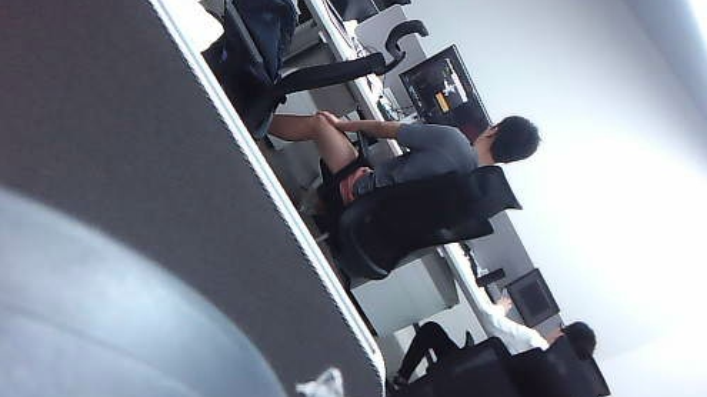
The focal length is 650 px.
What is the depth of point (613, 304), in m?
4.23
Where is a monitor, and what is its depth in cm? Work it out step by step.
Location: (437, 83)
Opposite edges: (418, 115), (474, 87)
Apparent size = √((474 − 418)² + (115 − 87)²) = 63 px
Real size ≈ 34.0 cm
Depth = focal length × real size / apparent size = 650 × 34.0 / 63 = 350.8 cm
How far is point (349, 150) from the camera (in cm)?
318.4
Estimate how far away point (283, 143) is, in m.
3.41
